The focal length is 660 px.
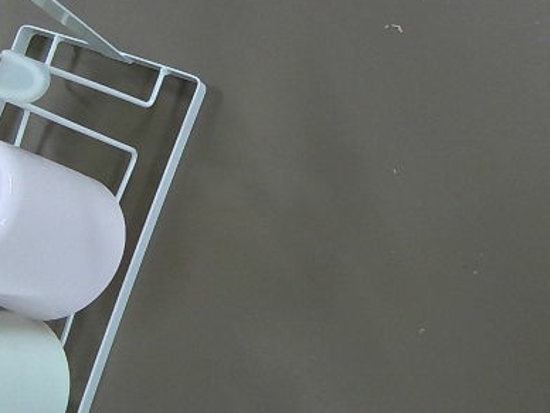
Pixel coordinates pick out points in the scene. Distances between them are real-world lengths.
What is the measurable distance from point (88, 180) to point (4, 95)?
0.069 meters

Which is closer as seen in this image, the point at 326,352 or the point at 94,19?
the point at 326,352

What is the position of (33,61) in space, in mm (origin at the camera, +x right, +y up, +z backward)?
(-99, 60, -273)

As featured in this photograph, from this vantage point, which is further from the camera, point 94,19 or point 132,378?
point 94,19

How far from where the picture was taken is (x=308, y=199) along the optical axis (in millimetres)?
406

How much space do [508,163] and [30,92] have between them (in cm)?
26.7

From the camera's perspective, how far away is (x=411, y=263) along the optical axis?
391mm

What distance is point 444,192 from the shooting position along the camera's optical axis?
1.288 ft

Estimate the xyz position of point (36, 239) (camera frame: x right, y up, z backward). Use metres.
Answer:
(-0.100, -0.013, -0.282)

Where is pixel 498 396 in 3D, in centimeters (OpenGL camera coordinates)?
(12.6, -10.7, -37.5)

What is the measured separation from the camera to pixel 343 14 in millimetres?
415

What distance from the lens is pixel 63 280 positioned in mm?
305

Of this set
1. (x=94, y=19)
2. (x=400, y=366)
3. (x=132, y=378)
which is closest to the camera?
(x=400, y=366)

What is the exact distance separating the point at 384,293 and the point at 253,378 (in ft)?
0.305

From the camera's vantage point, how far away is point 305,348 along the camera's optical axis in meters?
0.396

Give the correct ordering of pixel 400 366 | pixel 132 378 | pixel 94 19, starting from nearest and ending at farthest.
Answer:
pixel 400 366 < pixel 132 378 < pixel 94 19

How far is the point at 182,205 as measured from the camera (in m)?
0.419

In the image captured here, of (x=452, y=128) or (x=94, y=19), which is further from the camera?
(x=94, y=19)

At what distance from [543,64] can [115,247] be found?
0.271 m

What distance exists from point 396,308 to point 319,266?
0.169 feet

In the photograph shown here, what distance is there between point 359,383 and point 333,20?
224 mm

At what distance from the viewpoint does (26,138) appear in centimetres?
44.1

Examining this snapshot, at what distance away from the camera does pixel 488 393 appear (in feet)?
1.235
